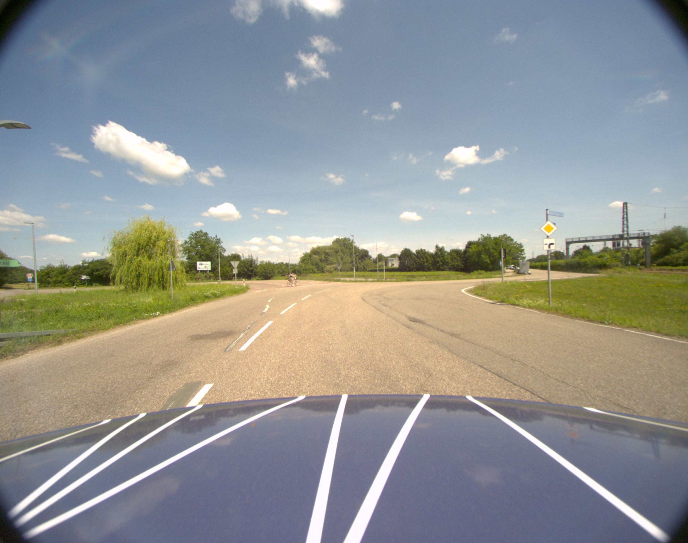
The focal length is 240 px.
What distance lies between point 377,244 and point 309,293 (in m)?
31.4

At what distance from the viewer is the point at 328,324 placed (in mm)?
7438

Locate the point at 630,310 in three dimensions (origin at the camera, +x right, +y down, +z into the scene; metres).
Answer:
(9.66, 1.24, 8.20)

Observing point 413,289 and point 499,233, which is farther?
point 499,233

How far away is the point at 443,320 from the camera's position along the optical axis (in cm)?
716

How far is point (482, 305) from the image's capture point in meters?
9.64

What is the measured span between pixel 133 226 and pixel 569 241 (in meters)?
102

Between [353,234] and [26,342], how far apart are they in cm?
2984

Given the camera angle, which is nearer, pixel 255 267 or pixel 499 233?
pixel 255 267

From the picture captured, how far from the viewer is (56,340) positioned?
21.3 feet

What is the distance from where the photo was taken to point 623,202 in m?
36.5

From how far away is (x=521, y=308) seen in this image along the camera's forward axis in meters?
8.77

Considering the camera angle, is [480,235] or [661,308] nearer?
[661,308]

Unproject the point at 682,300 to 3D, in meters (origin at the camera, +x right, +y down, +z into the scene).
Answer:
(14.32, 1.11, 10.28)

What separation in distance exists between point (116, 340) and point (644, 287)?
27.6m

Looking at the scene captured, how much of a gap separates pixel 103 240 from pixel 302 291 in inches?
979

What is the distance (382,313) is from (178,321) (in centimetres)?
803

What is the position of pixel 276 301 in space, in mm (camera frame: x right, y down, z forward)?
(-4228, 1689, 14777)

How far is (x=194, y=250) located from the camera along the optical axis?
68.9 meters

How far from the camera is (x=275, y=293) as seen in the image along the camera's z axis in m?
21.3

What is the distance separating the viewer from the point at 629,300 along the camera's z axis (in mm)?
10536

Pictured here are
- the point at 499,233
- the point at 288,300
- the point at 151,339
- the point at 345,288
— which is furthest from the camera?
the point at 499,233

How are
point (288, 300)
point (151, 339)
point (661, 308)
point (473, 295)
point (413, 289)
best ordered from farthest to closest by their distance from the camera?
1. point (413, 289)
2. point (288, 300)
3. point (473, 295)
4. point (661, 308)
5. point (151, 339)
